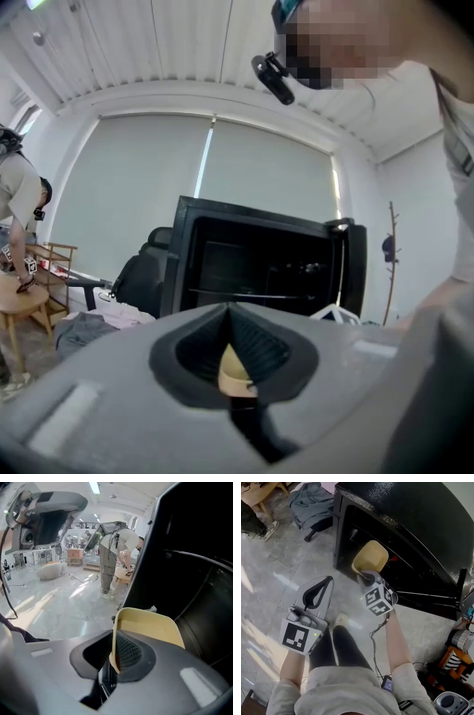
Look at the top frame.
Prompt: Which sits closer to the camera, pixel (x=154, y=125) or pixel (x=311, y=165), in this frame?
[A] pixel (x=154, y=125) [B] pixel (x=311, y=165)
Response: A

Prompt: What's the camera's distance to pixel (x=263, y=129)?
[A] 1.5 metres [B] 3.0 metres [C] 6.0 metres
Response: A

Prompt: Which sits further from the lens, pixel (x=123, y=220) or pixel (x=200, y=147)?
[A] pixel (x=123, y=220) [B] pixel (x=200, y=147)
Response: B

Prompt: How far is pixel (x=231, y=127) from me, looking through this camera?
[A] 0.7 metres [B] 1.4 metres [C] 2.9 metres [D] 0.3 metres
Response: B

